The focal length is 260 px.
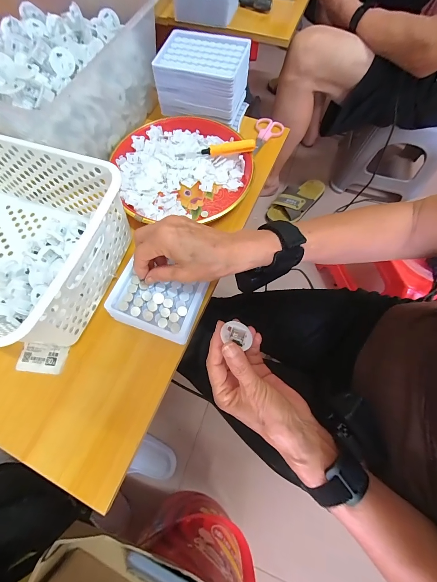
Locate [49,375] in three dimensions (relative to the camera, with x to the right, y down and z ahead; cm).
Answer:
(-20.0, 9.9, 30.2)

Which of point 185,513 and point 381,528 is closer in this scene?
point 381,528

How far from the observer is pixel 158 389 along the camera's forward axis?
0.30 meters

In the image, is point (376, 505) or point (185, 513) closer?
point (376, 505)

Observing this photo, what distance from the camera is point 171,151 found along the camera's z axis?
0.41m

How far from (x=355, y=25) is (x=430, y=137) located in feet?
1.32

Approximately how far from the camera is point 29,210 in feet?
1.25

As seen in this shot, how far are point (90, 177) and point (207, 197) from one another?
16.7 centimetres

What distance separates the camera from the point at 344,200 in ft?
3.40

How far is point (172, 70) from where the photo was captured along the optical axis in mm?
374

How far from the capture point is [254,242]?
26.1cm

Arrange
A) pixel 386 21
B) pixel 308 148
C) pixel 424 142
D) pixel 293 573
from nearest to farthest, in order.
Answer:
1. pixel 386 21
2. pixel 293 573
3. pixel 424 142
4. pixel 308 148

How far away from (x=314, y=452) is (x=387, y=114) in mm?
879

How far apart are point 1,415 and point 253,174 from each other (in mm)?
451

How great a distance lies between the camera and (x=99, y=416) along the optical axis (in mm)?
288

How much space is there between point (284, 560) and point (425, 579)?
0.61m

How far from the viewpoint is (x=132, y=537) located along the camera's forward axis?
0.65 metres

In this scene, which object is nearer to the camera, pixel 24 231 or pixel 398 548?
pixel 398 548

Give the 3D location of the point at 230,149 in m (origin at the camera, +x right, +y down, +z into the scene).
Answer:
(0.017, -0.221, 0.394)

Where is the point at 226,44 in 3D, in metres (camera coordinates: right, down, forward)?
(0.012, -0.391, 0.395)

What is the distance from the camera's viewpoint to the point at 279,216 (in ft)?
3.16

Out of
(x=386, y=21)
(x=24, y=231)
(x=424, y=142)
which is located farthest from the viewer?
(x=424, y=142)

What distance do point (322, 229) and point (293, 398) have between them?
17.6 cm
